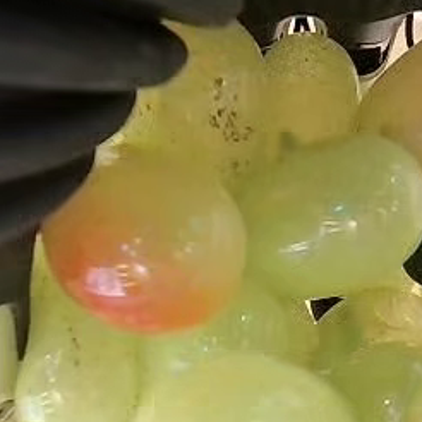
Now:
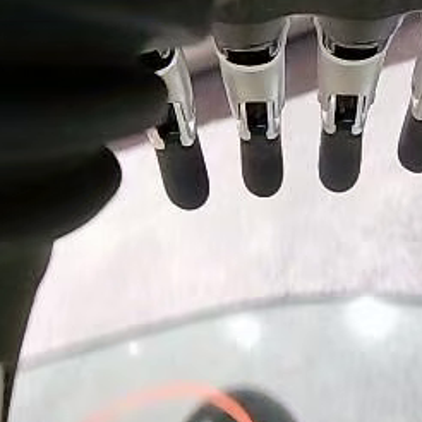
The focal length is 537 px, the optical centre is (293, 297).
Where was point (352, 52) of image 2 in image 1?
on the gripper
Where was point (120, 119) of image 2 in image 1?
on the gripper
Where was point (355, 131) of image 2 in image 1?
moved
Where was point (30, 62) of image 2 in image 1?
on the gripper
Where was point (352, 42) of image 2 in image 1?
on the gripper
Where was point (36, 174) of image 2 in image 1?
on the gripper
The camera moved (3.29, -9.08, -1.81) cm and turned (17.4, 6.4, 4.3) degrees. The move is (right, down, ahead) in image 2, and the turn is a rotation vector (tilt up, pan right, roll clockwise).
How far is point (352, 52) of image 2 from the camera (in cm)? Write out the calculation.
Same point in image 1: it moves with the camera, so can't triangulate
Depth ≈ 12.5 cm
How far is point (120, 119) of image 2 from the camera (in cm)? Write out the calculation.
Same point in image 1: it moves with the camera, so can't triangulate
Depth ≈ 6.0 cm
